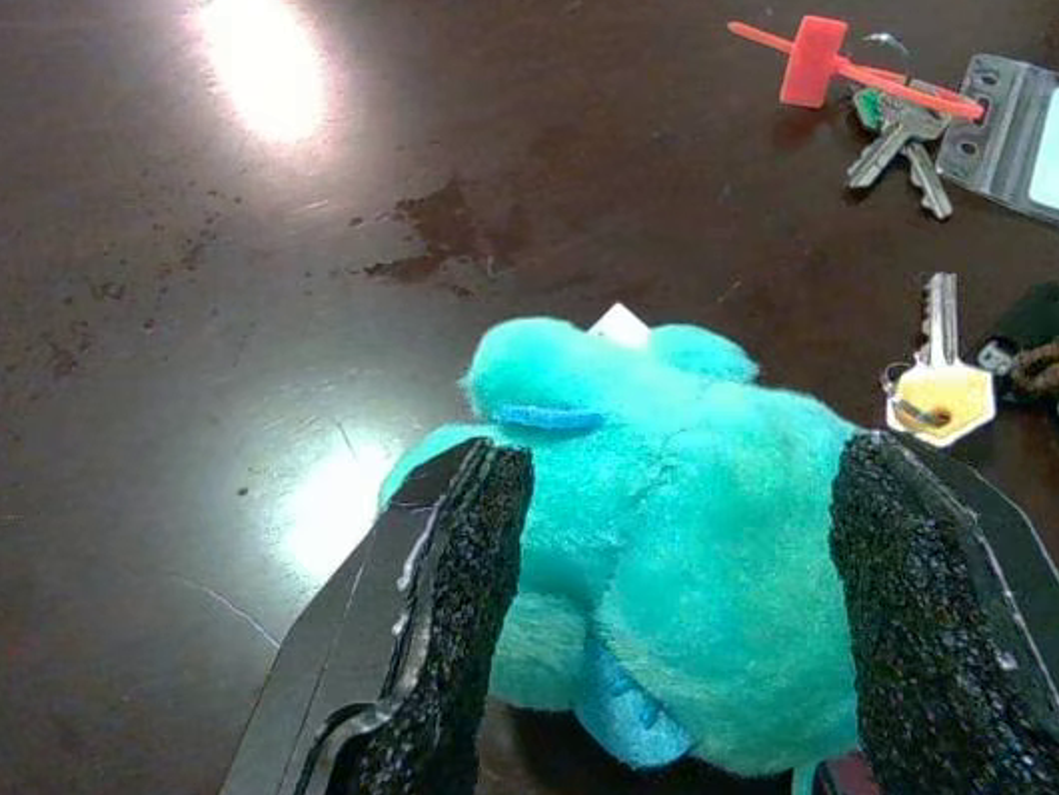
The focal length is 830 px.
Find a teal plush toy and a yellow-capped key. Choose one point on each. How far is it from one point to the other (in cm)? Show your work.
Teal plush toy: at (678, 616), depth ≈ 12.4 cm
Yellow-capped key: at (940, 398), depth ≈ 18.0 cm
Difference in the image plane ≈ 7.0 cm
Depth difference = 18.0 - 12.4 = 5.6 cm
Total distance = sqrt(difference in the image plane^2 + depth difference^2) = sqrt(7.0^2 + 5.6^2) = 9.0 cm
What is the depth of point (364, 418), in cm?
18.3
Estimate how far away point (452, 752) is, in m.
0.076
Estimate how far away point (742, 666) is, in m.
0.120
